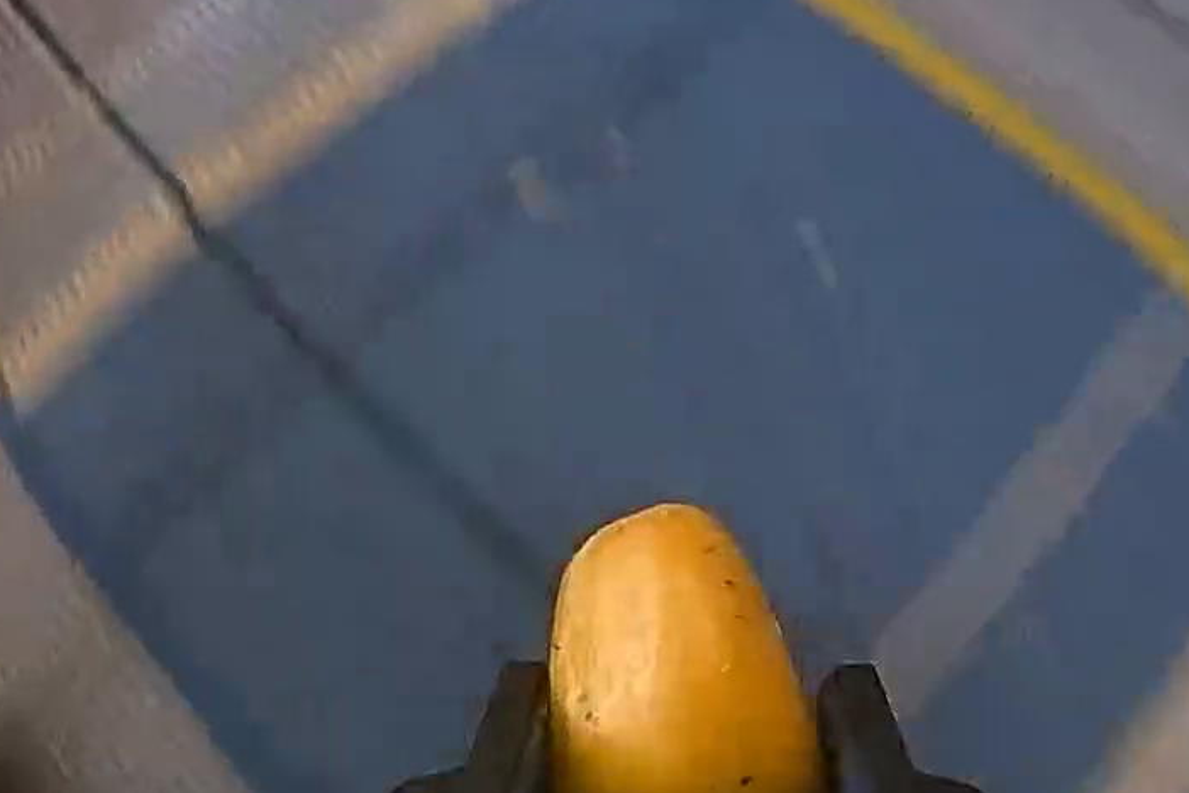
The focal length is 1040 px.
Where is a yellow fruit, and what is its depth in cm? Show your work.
Pixel: (685, 741)
Edges: (551, 733), (798, 683)
Size in pixels = √((798 - 551)² + (733 - 683)²) = 252 px
Real size ≈ 2.6 cm
Depth = focal length · real size / size in pixels = 1040 · 2.6 / 252 = 10.7 cm
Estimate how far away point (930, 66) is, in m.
0.174
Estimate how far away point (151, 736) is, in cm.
13.1
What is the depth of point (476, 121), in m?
0.168
